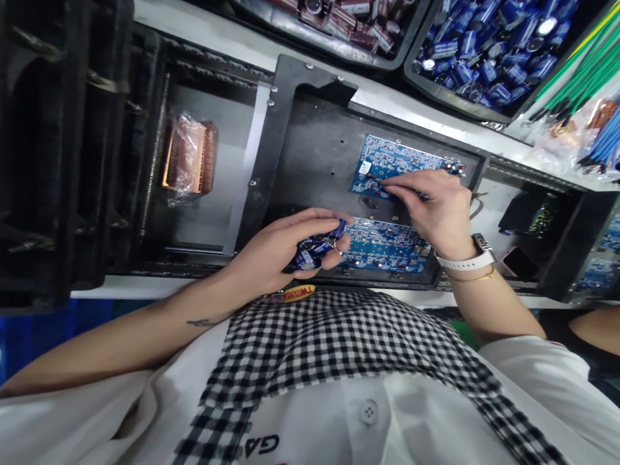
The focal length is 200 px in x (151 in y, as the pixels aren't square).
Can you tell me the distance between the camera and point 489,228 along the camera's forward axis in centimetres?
44.3

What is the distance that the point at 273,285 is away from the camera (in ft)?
0.631

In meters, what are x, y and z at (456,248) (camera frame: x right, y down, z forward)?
(0.166, 0.025, 0.208)

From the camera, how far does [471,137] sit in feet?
0.840

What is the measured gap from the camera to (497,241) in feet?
1.488

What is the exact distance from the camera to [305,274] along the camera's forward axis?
0.190 metres

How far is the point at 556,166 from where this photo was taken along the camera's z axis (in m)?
0.280

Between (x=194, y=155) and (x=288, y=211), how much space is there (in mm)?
173

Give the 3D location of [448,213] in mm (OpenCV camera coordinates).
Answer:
(144, -27, 191)

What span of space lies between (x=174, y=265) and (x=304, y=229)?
21.5 cm

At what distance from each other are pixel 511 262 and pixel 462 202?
1.680 ft

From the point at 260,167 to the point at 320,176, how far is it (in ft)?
0.257

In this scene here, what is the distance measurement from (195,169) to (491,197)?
0.595m

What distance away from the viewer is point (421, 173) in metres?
0.212

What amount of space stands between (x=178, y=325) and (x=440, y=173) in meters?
0.322

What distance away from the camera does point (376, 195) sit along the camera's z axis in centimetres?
26.0

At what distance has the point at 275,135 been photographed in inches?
7.46

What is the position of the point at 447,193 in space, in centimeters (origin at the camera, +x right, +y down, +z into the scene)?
(13.6, -5.2, 18.3)
